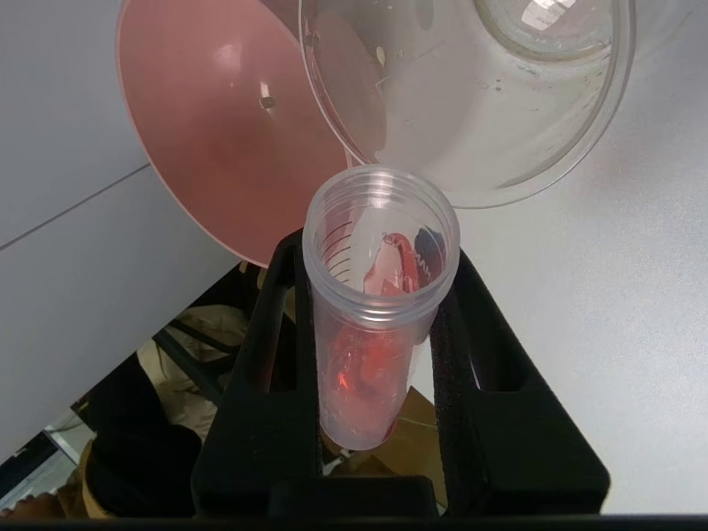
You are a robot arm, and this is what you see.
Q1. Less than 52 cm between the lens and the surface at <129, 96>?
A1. yes

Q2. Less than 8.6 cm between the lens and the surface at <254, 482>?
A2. yes

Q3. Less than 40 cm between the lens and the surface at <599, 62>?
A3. yes

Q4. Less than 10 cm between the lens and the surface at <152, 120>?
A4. no

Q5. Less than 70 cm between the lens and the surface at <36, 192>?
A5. yes

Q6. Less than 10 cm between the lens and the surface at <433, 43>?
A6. no

